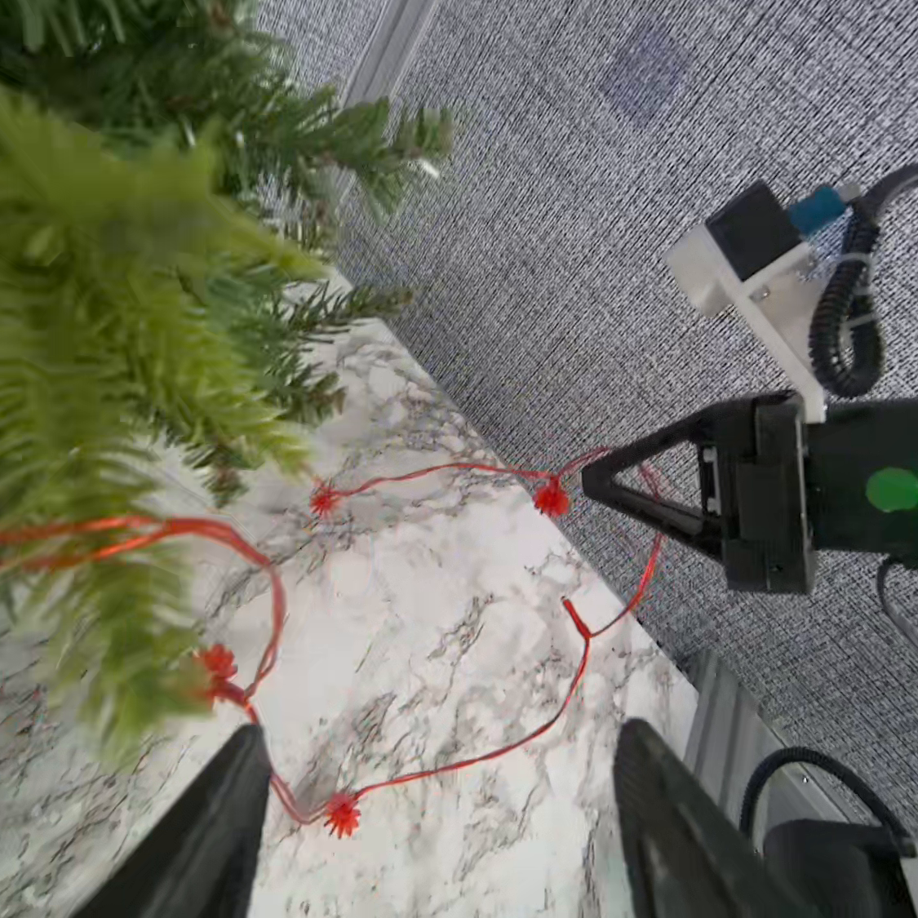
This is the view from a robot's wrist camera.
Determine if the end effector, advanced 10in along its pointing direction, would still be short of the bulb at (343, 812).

nope

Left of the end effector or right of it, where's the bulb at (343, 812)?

left

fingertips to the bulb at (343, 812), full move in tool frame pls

1.8in left, then 8.5in down, then 4.6in forward

